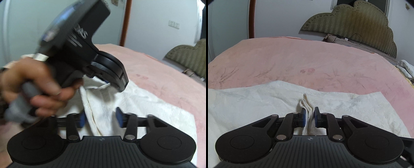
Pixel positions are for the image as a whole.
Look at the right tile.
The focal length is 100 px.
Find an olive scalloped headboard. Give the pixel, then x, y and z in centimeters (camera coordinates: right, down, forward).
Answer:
(356, 25), at (70.6, -92.3, 113.1)

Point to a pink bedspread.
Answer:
(311, 58)

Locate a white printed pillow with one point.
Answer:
(403, 70)

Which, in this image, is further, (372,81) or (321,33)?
(321,33)

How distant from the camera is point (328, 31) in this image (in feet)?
3.951

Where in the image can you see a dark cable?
[356,37]

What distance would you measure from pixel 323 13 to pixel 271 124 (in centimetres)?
145.0

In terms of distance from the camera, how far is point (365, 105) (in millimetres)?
184

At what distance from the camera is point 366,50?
3.531 feet

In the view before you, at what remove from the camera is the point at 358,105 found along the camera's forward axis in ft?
0.593

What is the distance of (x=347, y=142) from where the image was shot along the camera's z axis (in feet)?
0.175

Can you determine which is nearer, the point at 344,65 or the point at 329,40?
the point at 344,65

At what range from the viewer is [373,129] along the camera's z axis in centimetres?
6.0

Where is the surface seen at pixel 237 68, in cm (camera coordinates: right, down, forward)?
(-23.3, -6.0, 24.3)

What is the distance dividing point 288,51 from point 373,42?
5.254ft

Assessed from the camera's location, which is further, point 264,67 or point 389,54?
point 389,54

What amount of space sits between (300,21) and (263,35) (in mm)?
605

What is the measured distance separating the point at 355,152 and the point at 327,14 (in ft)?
4.832

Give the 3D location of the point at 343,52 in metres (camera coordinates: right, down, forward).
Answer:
(0.188, -0.191, 0.494)

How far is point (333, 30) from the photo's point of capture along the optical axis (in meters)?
1.194

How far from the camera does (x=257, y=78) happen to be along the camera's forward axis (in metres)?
0.241
